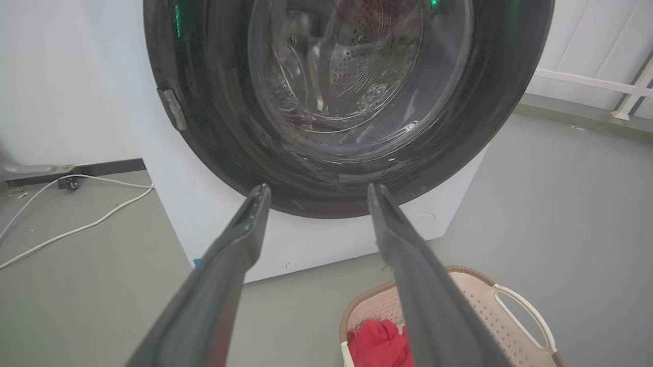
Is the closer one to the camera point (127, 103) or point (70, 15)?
point (127, 103)

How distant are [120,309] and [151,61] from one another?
23.08 inches

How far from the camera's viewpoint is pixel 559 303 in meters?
0.561

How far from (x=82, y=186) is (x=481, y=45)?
1279mm

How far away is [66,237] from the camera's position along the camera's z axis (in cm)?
70.5

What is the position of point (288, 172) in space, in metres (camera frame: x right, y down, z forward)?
(-0.055, -0.005, 0.378)

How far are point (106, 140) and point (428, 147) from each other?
109.2cm

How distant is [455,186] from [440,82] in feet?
0.910

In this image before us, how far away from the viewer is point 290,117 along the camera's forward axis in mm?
375

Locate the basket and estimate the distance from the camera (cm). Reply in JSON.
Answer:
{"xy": [479, 301], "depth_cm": 46.0}

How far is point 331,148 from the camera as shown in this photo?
417mm

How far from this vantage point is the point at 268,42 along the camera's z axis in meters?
0.310

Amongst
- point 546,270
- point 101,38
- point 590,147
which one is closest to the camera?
point 101,38

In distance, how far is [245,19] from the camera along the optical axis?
26.7cm

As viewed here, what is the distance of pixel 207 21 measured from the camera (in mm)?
248

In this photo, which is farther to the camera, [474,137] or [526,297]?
[526,297]

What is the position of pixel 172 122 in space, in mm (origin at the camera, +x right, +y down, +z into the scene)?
(-173, -60, 280)

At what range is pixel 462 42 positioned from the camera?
1.152 feet
